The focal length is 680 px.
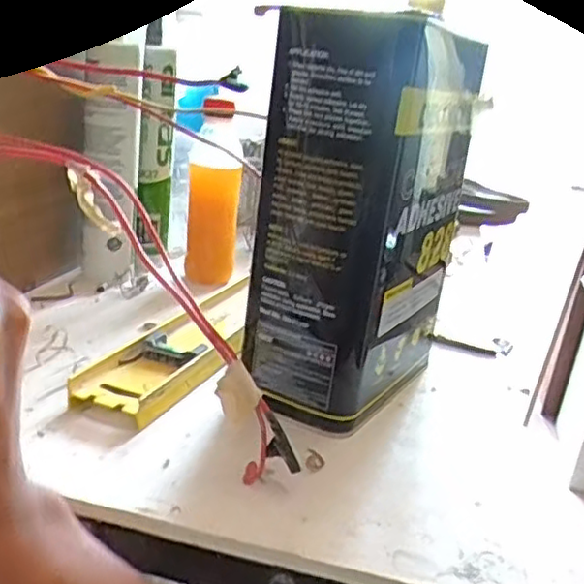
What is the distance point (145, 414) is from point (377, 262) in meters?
0.17

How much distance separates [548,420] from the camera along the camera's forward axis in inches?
81.56

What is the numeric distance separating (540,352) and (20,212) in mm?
1848

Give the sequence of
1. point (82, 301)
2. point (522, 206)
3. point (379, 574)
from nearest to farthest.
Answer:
point (379, 574)
point (82, 301)
point (522, 206)

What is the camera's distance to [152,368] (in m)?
0.46

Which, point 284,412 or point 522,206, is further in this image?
point 522,206

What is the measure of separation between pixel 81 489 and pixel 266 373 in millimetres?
135

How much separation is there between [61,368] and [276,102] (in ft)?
0.75

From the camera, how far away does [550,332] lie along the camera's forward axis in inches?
82.91

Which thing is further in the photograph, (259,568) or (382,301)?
(382,301)

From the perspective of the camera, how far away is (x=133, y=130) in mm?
608

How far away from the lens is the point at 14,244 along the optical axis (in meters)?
0.57

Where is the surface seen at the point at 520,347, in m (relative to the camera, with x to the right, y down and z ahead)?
(0.738, 0.178, 2.204)

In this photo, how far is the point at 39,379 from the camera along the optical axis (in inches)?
17.77

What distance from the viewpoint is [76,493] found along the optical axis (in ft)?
1.13

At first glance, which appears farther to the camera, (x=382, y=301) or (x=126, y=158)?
(x=126, y=158)

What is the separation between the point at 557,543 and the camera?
5.373 ft

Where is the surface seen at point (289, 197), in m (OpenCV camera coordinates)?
(-0.002, -0.056, 0.400)

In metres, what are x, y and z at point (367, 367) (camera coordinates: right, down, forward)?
(0.047, 0.047, 0.421)

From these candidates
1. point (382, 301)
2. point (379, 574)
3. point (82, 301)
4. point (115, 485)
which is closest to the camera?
point (379, 574)

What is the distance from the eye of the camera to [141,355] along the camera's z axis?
46.9 cm

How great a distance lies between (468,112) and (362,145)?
0.420ft

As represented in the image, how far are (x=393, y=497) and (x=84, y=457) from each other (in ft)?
0.55
